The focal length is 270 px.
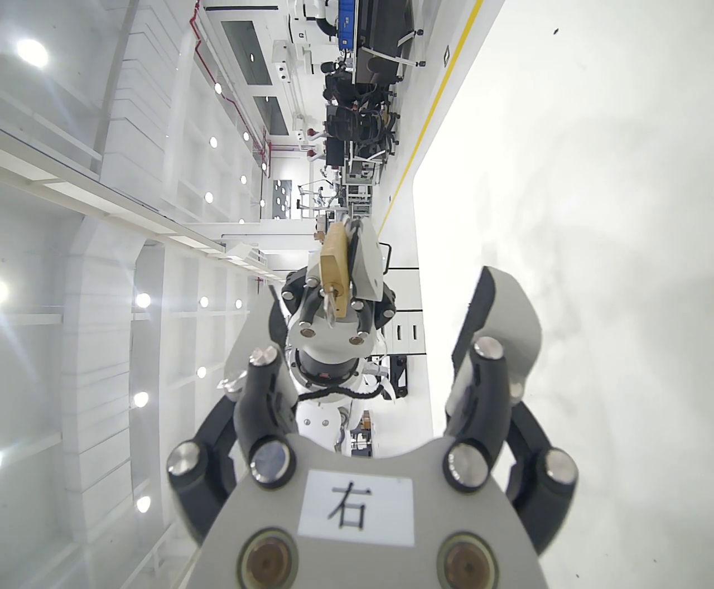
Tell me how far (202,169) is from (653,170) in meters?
6.450

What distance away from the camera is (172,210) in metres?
4.441

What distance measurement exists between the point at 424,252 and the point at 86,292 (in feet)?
13.937

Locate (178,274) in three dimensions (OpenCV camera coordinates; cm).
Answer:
(-323.9, -8.6, 457.8)

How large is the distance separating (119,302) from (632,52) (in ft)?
15.662

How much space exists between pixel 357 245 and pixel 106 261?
456.5 centimetres

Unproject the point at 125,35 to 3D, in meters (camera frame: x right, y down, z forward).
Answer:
(-3.600, -3.687, 3.516)

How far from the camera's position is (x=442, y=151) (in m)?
0.418

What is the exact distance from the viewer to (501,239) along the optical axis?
0.908 ft

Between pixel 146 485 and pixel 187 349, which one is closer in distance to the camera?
pixel 146 485

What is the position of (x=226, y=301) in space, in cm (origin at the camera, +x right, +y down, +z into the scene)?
(-300.1, 49.5, 582.4)

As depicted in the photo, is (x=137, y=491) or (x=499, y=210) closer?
(x=499, y=210)

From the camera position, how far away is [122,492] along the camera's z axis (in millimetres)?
3092

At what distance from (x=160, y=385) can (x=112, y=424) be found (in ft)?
2.933

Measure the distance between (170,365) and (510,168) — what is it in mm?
5417

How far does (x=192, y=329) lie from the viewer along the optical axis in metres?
4.808

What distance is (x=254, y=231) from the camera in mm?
5516

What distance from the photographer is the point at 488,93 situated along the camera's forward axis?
283mm

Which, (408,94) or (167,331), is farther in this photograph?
(167,331)

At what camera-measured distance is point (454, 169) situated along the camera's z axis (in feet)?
1.242

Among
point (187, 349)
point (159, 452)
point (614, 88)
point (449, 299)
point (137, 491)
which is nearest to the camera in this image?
point (614, 88)

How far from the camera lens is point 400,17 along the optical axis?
2397 millimetres

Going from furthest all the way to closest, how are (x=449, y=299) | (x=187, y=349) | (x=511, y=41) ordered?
(x=187, y=349)
(x=449, y=299)
(x=511, y=41)
